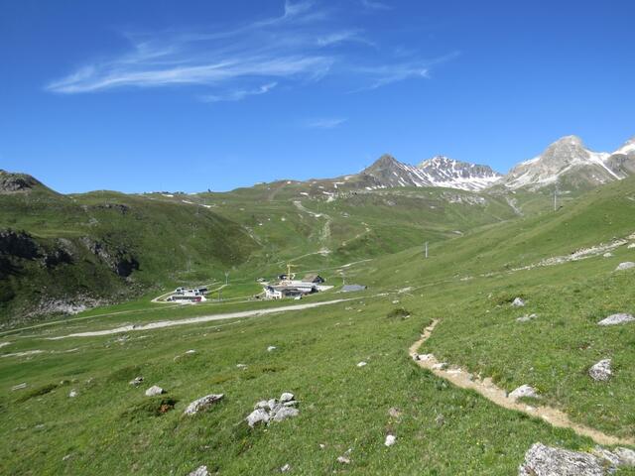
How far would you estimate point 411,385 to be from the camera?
2380 centimetres

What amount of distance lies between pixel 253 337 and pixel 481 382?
42.9 m

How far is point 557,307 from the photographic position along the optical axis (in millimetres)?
31422

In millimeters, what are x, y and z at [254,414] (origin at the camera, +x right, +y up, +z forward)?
(-3737, -10446, 24484)

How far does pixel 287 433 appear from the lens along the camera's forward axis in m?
22.2

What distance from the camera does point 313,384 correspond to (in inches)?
1083

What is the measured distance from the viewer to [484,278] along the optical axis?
7950cm

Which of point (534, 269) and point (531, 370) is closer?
point (531, 370)

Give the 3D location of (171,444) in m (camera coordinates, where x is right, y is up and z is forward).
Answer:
(-8.75, -12.37, 24.69)

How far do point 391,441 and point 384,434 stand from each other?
2.70 ft

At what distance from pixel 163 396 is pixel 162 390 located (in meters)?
4.42

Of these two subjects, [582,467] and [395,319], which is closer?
[582,467]

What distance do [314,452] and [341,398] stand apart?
473 centimetres

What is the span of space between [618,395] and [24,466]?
36.9m

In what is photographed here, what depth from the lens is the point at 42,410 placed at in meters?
42.7

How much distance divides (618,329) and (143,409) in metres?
32.1

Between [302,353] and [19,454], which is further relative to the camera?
[302,353]

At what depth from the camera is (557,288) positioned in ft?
125

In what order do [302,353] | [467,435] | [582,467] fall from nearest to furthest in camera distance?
[582,467], [467,435], [302,353]

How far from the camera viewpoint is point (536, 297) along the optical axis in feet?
117

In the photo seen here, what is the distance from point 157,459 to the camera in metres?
23.7

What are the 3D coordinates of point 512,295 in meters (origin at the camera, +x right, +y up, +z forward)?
(18.85, -5.52, 39.91)

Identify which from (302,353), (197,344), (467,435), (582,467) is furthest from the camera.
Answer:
(197,344)
